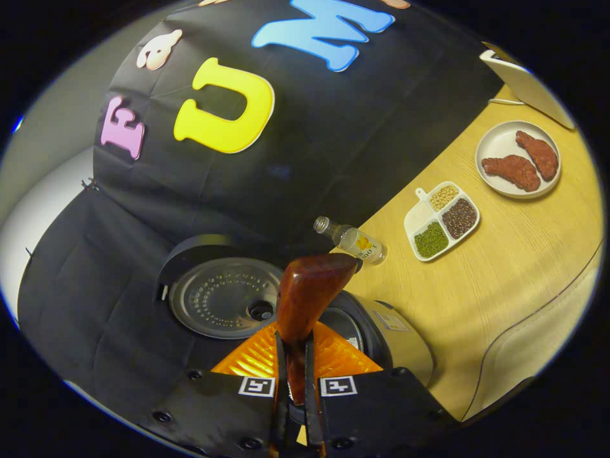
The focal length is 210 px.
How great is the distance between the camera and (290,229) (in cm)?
72.8

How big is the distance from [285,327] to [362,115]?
22.58 inches

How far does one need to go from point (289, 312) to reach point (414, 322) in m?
0.340

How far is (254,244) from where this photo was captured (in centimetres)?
79.2

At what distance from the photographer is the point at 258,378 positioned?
5.9cm

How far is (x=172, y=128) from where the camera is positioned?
0.526 m

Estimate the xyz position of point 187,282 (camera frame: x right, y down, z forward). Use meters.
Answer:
(-0.160, 0.082, 0.237)

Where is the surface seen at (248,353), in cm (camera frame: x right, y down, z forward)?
(-2.8, 7.1, 8.3)

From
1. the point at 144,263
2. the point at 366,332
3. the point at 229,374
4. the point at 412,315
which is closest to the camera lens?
the point at 229,374

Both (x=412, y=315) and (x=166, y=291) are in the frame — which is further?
(x=412, y=315)

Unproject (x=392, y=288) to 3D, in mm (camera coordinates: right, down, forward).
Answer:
(198, 151, 413)

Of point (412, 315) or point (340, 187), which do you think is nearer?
point (412, 315)

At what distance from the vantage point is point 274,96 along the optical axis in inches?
17.61

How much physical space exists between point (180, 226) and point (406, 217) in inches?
34.12

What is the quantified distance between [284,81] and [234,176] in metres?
0.378

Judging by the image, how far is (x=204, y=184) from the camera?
2.138ft

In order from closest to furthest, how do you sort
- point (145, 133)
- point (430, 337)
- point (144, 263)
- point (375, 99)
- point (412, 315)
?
point (430, 337) < point (412, 315) < point (375, 99) < point (145, 133) < point (144, 263)

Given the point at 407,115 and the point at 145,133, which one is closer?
the point at 407,115

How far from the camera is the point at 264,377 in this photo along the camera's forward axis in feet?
0.210

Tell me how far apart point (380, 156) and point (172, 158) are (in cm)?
71.3

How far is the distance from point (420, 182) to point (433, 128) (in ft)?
0.639

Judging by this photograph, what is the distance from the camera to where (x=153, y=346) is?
50.3 cm

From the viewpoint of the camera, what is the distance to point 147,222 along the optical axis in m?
0.801
